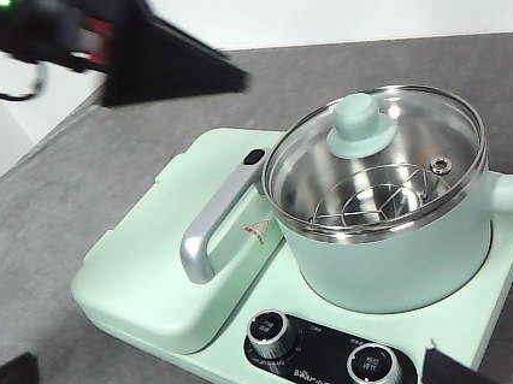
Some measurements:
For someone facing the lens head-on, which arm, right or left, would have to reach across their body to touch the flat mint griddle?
Left

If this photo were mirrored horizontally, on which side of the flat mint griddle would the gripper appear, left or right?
Left

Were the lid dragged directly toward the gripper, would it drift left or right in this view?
Left

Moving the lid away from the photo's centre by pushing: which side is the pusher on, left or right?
Left

